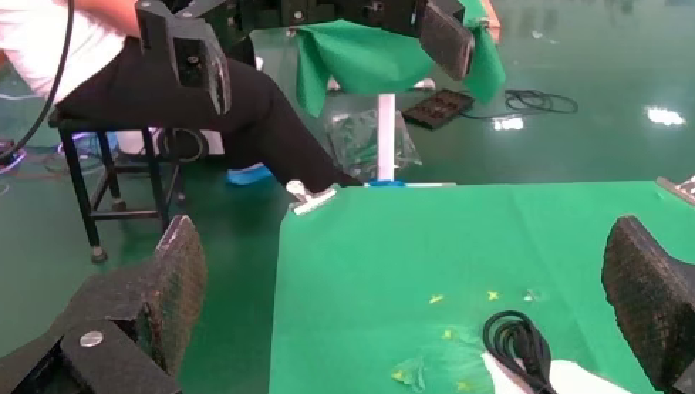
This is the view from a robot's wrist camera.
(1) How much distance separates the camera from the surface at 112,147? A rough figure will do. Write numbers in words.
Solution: Two hundred twenty-nine centimetres
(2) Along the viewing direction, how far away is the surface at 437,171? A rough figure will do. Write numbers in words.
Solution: Two hundred seventeen centimetres
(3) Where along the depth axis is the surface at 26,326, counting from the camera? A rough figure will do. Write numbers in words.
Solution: One hundred seventy-three centimetres
